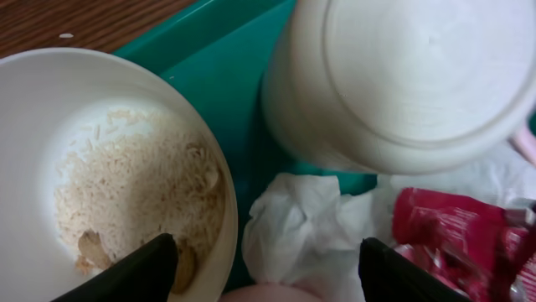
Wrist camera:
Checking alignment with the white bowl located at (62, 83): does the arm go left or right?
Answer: It's left for the white bowl located at (62, 83).
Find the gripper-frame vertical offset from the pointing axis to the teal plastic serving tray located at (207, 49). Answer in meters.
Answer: Go 0.058 meters up.
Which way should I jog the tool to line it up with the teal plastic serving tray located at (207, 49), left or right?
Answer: Pretty sure it's left.
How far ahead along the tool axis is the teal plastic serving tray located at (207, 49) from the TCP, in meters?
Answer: That'd be 0.075 meters.
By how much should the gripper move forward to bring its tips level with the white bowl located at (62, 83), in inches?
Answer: Looks like 1.5 inches.
